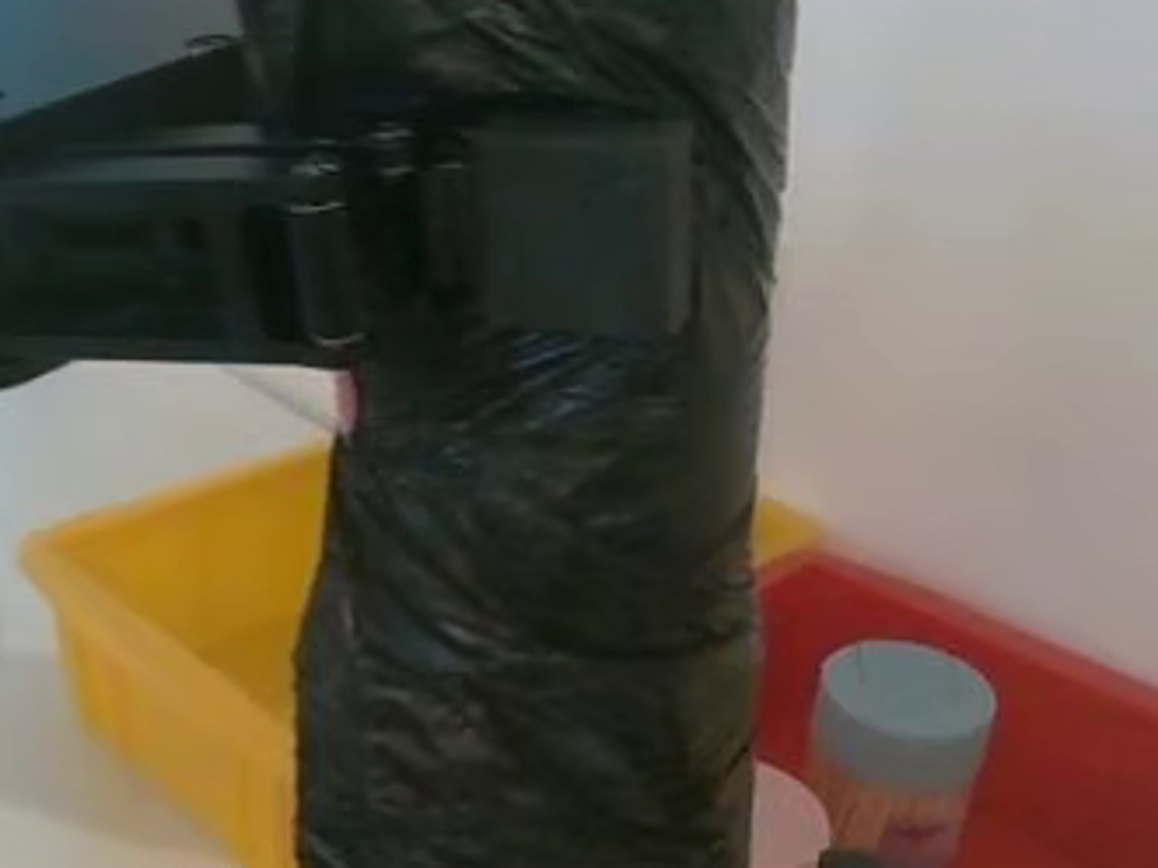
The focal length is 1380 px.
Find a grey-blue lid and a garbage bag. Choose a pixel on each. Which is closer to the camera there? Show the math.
Grey-blue lid: pixel (904, 708), depth ≈ 38.4 cm
Garbage bag: pixel (530, 631), depth ≈ 14.8 cm
Depths: 14.8 < 38.4
Answer: garbage bag
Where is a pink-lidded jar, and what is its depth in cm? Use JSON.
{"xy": [788, 855], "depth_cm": 32.9}
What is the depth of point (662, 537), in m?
0.146
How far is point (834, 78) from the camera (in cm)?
45.6
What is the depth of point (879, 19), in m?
0.438
